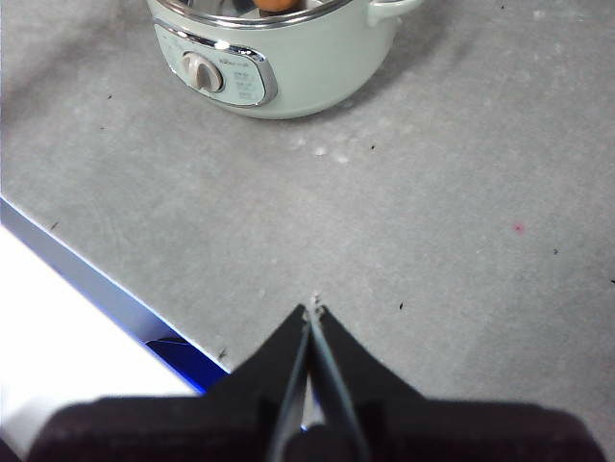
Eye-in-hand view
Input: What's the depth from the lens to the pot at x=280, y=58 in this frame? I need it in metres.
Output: 0.358 metres
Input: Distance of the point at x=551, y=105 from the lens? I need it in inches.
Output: 17.6 inches
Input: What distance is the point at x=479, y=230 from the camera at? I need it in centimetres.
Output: 40.3 centimetres
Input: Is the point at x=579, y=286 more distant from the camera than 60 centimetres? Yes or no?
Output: no
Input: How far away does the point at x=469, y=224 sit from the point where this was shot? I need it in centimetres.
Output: 40.5 centimetres
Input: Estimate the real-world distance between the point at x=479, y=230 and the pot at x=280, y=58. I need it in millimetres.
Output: 234 millimetres
